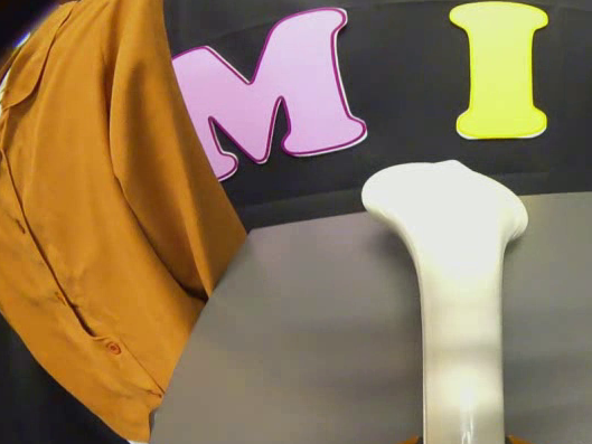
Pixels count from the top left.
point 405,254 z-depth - 282mm
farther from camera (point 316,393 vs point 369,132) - point 369,132
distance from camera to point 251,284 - 323mm
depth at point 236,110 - 666mm
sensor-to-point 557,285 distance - 192mm
